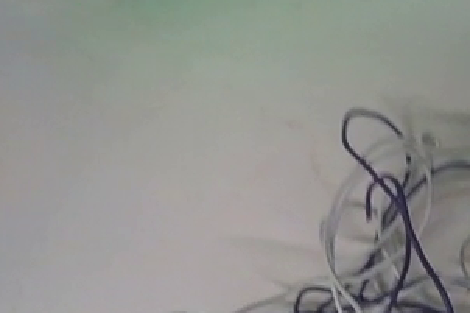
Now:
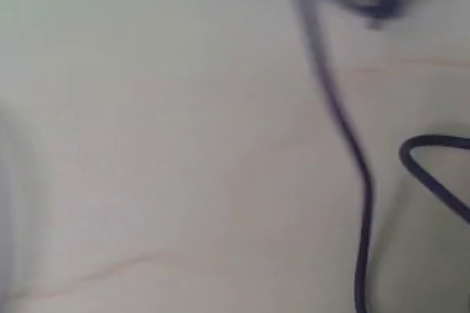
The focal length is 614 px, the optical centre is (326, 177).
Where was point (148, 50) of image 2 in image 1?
[463, 90]
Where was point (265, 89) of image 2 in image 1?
out of view
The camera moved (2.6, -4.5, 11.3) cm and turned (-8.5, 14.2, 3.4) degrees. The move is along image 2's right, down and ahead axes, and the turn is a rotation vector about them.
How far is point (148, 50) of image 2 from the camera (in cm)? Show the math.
In image 1: (463, 90)
Lens distortion: small
Corrected for the turn = (463, 90) rotated by (8.5, -14.2, -3.4) degrees = (302, -6)
Shift in x = 302 - 148 = 154 px
Pixels from centre = 302 - 326 = -24 px
Depth = (focal length * move right - pixels from centre * move ahead) / shift = (614 * 2.6 - (-24) * 11.3) / 154 = (1596.4 - (-271.2)) / 154 = 1867.6 / 154 = 12.1 cm
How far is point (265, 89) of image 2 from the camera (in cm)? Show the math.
In image 1: out of view, so can't triangulate
Estimated depth: about 11.2 cm
